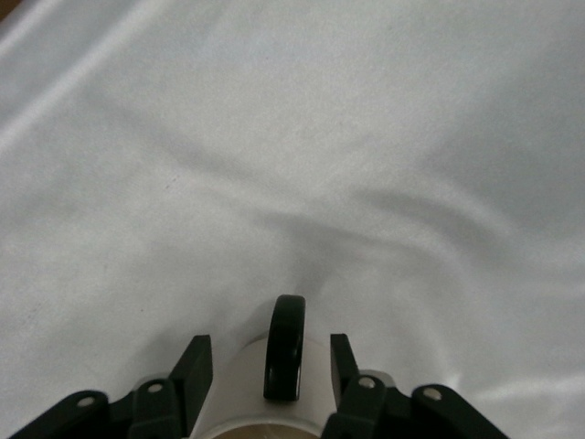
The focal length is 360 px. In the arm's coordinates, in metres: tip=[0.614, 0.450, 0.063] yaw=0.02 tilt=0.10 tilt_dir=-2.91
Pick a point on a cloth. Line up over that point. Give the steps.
Cloth: pixel (372, 159)
Going straight down, the gripper lands at: (271, 349)
Gap right in the picture: about 0.053 m
Gap up in the picture: about 0.088 m
Picture right, in the arm's axes = (cos(yaw), sin(yaw)) = (cos(0.02), sin(0.02)) = (1.000, 0.020)
Picture up, in the arm's axes = (-sin(yaw), cos(yaw)) = (-0.020, 1.000)
Move = gap right * picture right + gap up * picture up = 0.053 * (1.000, 0.020) + 0.088 * (-0.020, 1.000) = (0.051, 0.089) m
Goal = tip + move = (0.614, 0.450) + (0.051, 0.089) = (0.665, 0.539) m
Distance to move = sqrt(0.051^2 + 0.089^2) = 0.103 m
Lined up before the move (within 0.02 m)? 0.103 >= 0.02, so no
